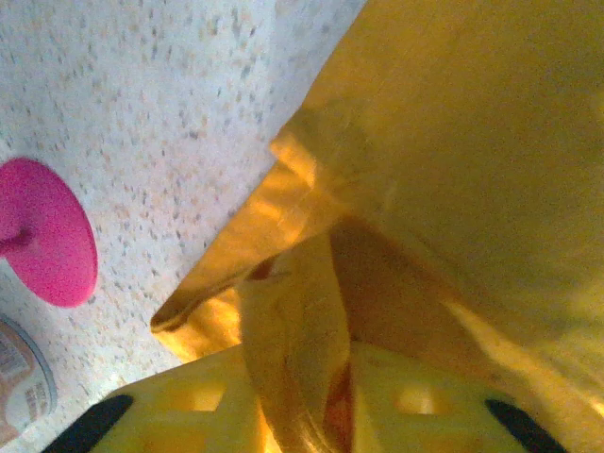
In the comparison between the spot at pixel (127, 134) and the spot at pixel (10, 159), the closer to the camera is the spot at pixel (127, 134).
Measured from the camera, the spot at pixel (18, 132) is 6.3 inches away.
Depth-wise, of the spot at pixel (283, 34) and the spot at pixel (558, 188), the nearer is the spot at pixel (558, 188).
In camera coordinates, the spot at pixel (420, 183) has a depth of 3.5 inches.
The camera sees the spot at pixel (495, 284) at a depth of 3.4 inches.
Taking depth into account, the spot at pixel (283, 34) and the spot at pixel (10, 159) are 5.8 inches apart.
